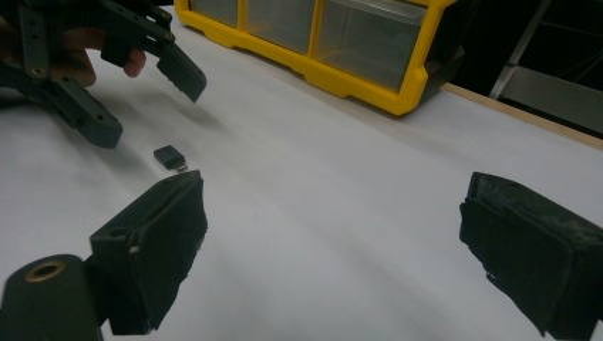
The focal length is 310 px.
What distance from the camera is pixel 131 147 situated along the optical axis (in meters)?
0.236

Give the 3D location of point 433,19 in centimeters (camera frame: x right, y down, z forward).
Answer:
(11.2, -12.8, 26.0)

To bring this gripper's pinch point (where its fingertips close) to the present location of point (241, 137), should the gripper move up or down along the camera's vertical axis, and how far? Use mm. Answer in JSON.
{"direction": "up", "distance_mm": 34}

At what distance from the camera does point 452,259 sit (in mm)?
187

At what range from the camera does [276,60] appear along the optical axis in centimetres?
38.9

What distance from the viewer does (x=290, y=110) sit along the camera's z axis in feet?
1.023

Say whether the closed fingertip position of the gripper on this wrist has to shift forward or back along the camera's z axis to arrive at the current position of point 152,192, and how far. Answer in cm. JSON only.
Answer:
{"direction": "back", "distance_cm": 3.3}

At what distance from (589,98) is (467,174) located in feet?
4.813

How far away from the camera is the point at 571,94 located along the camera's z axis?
128.3 cm

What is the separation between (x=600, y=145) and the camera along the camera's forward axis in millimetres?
350

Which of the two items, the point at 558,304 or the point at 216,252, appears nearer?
the point at 558,304

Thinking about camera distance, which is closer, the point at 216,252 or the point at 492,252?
the point at 492,252

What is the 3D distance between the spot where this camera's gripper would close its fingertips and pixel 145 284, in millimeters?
66

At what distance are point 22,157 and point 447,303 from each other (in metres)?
0.288

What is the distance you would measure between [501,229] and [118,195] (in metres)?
0.205

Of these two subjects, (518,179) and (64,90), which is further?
(518,179)

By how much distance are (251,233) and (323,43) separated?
0.247 meters

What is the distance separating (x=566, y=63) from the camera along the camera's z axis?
1.274m

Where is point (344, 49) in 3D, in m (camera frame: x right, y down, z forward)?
(0.047, -0.130, 0.331)

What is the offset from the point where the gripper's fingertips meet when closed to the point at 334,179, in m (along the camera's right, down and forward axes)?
(0.017, 0.001, 0.121)

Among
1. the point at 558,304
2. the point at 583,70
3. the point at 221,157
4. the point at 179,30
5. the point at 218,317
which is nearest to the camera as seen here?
the point at 558,304

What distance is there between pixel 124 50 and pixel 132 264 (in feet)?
0.738

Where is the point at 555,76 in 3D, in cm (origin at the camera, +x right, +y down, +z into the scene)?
(108.9, -40.3, 131.3)

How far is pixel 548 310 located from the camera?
0.209ft

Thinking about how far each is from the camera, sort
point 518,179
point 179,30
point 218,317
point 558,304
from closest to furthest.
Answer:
1. point 558,304
2. point 218,317
3. point 518,179
4. point 179,30

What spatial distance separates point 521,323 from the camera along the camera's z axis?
15.9 centimetres

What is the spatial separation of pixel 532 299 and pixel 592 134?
1.713 metres
